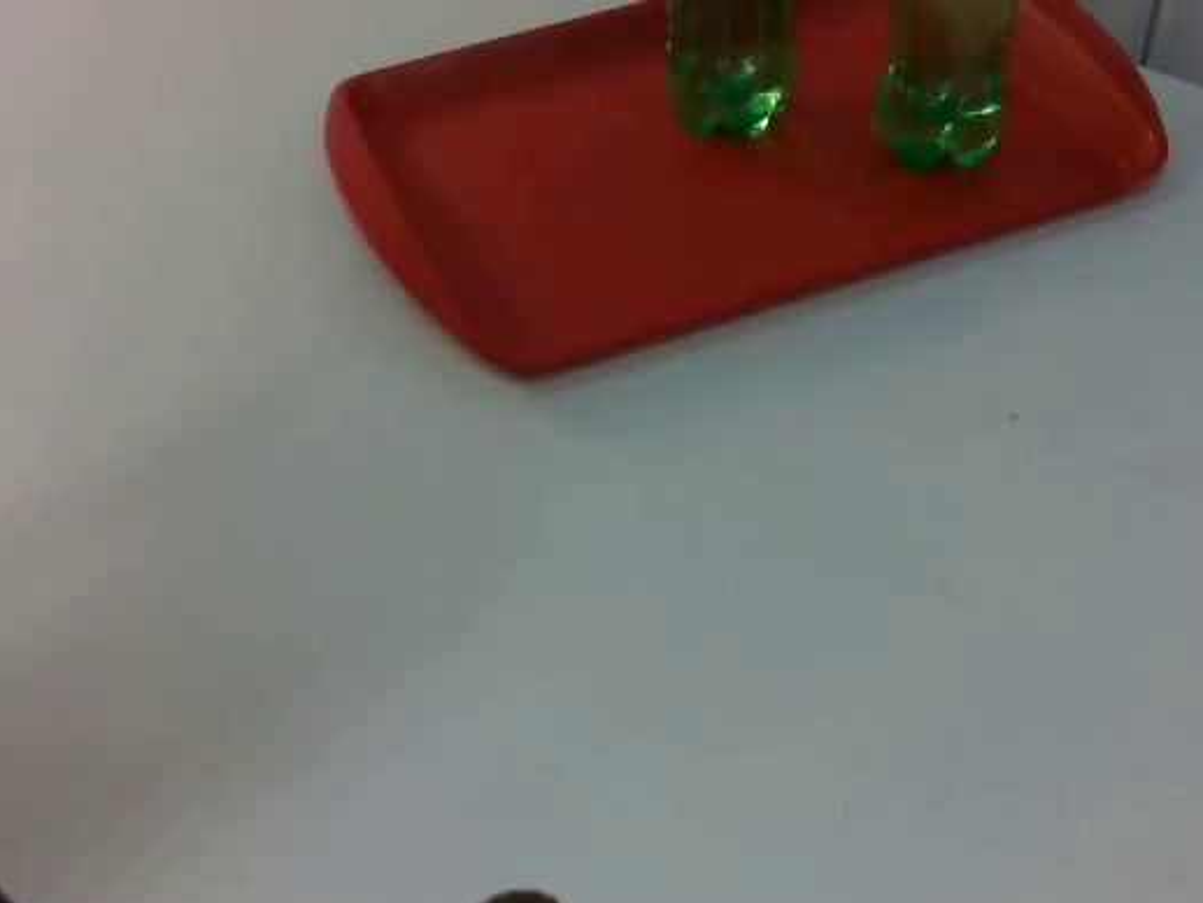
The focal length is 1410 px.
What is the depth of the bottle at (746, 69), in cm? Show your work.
Actual size ~ 6.1 cm
Edge pixels: (668, 69), (792, 69)
Size in pixels = 792 - 668 = 124 px
Distance from the camera = focal length * actual size / size in pixels = 1410 * 6.1 / 124 = 69.4 cm
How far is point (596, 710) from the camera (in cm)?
48.1
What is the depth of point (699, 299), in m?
0.622
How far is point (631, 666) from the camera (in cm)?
49.2
